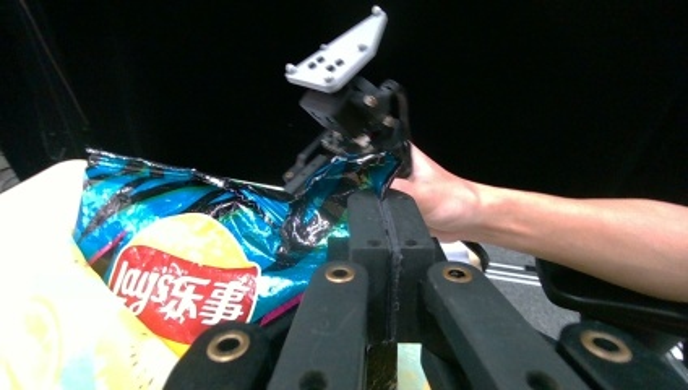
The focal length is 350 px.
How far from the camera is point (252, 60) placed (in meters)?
1.203

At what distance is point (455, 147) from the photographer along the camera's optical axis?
1.245 m

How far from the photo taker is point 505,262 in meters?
1.386

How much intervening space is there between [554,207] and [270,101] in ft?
3.742

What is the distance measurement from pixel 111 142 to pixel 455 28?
4.450 feet

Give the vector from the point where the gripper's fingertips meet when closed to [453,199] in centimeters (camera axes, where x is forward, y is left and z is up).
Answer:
(14.6, -7.1, 0.5)

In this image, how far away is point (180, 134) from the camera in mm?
1428

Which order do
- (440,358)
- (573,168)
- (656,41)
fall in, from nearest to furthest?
1. (440,358)
2. (656,41)
3. (573,168)

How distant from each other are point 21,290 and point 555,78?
127.5 cm

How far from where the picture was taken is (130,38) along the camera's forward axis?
1.240 metres

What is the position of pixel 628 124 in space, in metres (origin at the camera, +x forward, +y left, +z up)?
(1.093, -0.890, 0.222)

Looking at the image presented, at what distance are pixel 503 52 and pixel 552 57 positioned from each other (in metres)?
0.141

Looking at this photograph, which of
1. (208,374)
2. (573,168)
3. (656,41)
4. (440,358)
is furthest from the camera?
(573,168)

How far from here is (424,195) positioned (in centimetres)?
24.4

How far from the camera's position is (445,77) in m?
1.122

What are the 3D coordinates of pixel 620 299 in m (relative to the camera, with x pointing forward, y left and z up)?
(0.315, -0.250, -0.094)

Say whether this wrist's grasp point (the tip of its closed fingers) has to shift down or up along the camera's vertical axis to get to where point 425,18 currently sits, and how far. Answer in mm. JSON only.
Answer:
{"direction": "up", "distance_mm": 531}

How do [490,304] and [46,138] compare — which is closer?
[490,304]

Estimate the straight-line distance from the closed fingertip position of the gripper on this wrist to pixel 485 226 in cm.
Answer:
20.0

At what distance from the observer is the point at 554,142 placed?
3.832ft

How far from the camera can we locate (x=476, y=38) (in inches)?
41.16

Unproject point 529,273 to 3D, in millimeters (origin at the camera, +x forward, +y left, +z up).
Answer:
(1350, -715, -302)

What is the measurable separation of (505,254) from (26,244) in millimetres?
1462

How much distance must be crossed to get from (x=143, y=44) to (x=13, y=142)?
1.702 ft

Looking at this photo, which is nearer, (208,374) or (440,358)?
(208,374)

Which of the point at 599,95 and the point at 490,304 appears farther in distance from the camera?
the point at 599,95

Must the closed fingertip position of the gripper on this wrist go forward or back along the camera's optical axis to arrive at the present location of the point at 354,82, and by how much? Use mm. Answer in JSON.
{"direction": "forward", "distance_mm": 99}
